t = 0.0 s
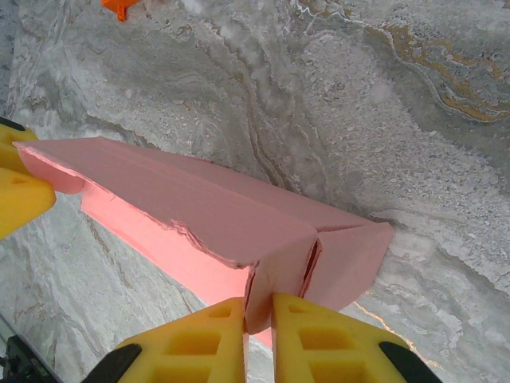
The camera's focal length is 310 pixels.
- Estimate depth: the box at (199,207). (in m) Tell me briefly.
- 0.102 m from the camera.
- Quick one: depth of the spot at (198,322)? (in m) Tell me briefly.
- 0.074 m from the camera.
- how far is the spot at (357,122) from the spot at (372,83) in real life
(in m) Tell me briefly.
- Roughly 0.025 m.
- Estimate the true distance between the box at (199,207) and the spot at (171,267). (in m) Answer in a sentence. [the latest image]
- My estimate is 0.039 m.
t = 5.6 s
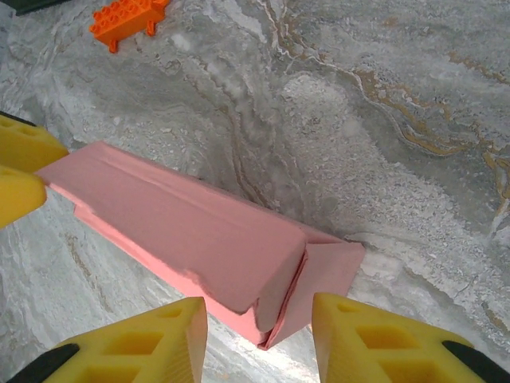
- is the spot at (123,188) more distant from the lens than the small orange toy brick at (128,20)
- no
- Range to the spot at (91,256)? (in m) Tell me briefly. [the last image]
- Close to 0.345 m.
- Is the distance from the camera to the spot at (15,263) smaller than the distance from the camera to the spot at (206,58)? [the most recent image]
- no
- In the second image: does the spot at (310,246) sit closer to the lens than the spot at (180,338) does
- no
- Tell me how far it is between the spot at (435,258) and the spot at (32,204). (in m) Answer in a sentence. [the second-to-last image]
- They're about 0.214 m apart.
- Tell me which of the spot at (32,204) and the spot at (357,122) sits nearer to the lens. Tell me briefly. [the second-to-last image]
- Going with the spot at (32,204).
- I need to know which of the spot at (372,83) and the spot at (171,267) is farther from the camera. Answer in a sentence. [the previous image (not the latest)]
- The spot at (372,83) is the more distant one.
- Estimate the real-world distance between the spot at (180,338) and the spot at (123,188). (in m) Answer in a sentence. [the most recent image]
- They're about 0.102 m apart.
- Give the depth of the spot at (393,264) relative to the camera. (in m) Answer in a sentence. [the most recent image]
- I'd say 0.190 m.
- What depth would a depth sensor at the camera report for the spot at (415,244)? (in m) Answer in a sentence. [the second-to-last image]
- The depth is 0.176 m.
